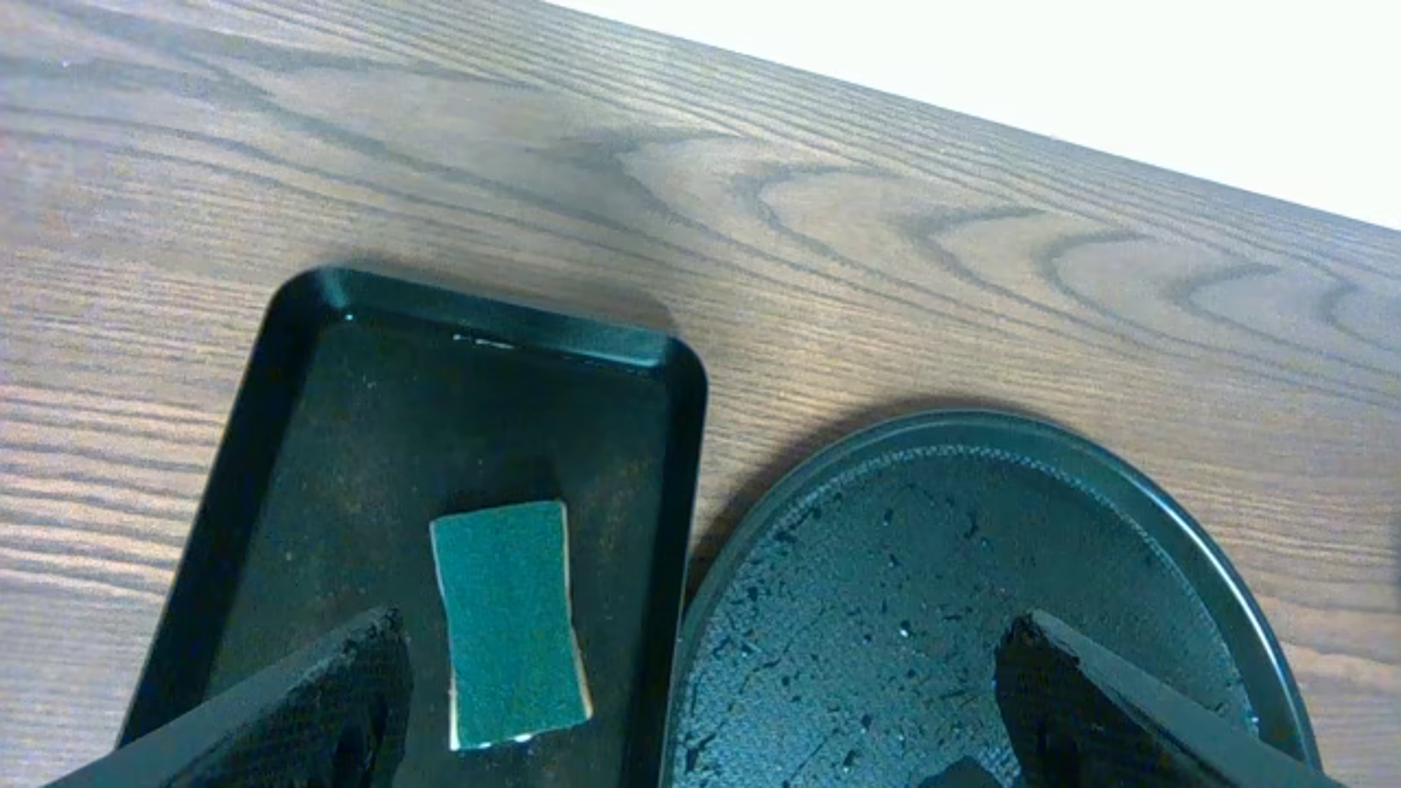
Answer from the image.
- The sponge at <508, 620>: how wide? No need to be exact.
- approximately 48mm
- what depth is the sponge at <508, 620> at
No need to be exact.
- approximately 286mm
- Please tell me how long the sponge at <508, 620> is. No need to be exact.
- approximately 92mm
